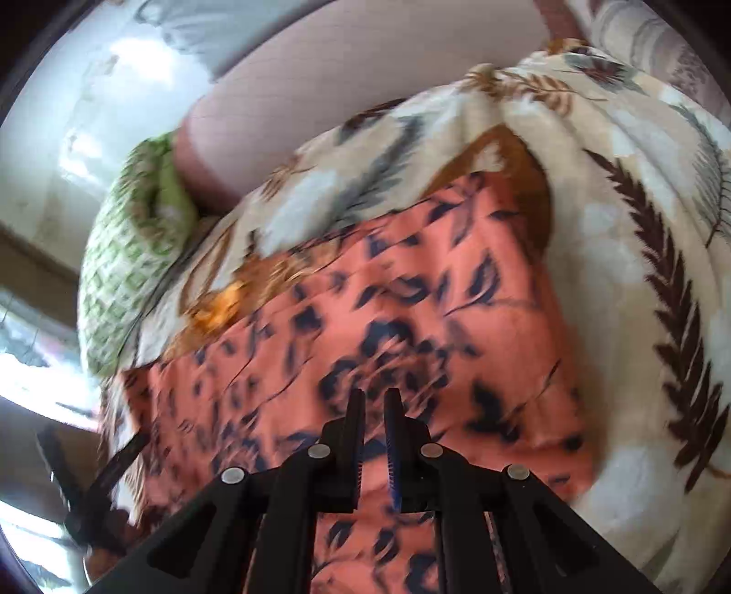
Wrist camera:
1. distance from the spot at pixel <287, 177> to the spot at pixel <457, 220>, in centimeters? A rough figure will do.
approximately 29 centimeters
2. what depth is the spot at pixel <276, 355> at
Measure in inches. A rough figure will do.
approximately 7 inches
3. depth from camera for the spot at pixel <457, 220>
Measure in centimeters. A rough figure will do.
approximately 13 centimeters
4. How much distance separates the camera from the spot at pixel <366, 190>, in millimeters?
approximately 236 millimeters
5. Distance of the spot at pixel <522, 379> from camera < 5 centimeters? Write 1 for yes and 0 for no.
0
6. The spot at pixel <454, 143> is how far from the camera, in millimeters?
approximately 200 millimeters
